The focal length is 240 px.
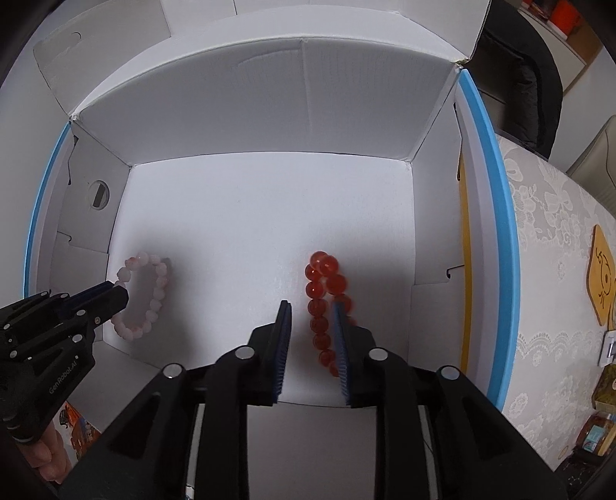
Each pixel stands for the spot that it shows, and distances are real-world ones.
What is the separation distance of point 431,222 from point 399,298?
6.6 centimetres

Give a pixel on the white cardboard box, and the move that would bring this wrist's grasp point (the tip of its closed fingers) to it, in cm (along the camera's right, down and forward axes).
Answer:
(270, 200), offset (-3.9, -7.9, 6.9)

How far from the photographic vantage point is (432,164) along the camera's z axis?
0.484 ft

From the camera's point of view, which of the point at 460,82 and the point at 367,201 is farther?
the point at 367,201

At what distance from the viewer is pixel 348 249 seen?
187mm

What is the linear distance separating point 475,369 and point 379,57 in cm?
16.5

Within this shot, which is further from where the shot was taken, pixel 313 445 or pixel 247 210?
pixel 247 210

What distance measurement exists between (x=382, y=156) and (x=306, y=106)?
0.284 ft

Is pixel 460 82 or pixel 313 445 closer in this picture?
pixel 460 82

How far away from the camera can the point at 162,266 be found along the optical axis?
0.19m

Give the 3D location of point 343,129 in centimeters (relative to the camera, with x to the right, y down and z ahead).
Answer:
(2.3, -9.5, 16.8)

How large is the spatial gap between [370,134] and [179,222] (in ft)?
0.62

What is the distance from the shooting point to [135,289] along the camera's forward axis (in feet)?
0.62

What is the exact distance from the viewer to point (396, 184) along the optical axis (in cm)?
19.5

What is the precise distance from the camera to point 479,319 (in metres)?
0.08

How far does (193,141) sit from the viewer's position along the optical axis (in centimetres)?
18.6

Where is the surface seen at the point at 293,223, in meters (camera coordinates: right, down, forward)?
(-0.017, -0.022, 0.193)

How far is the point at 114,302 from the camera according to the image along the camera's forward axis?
0.406 feet

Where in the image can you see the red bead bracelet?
(322,304)

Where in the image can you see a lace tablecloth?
(547, 269)
